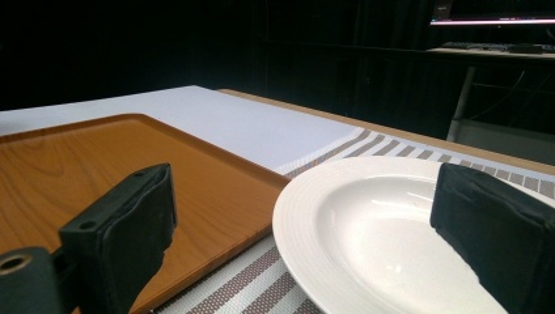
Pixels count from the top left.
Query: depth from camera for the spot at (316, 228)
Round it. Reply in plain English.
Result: From the lens, the spot at (316, 228) is about 8in away.
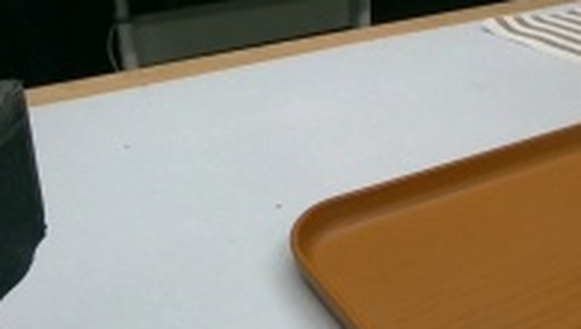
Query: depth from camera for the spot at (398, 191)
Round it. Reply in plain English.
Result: From the lens, the spot at (398, 191) is about 12in away.
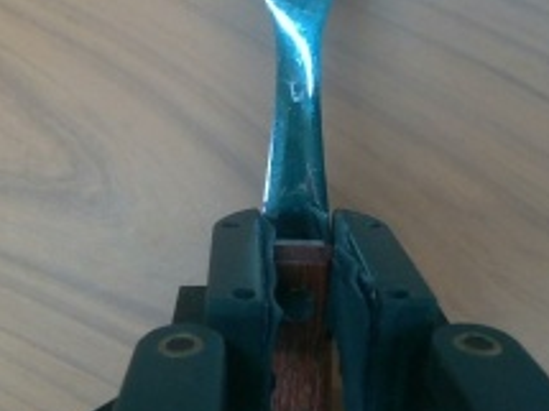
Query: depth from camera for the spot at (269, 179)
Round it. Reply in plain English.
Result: From the lens, the spot at (269, 179) is about 4in away.
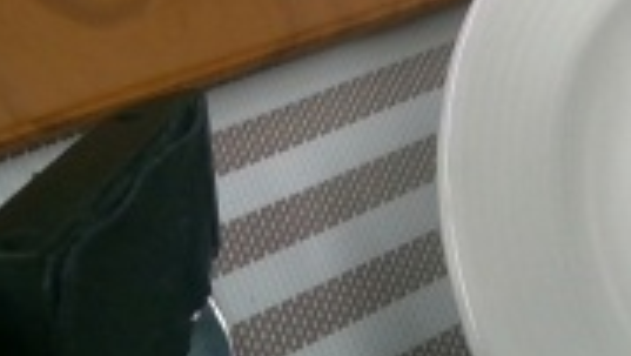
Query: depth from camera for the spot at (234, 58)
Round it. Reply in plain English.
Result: From the lens, the spot at (234, 58) is about 8in away.
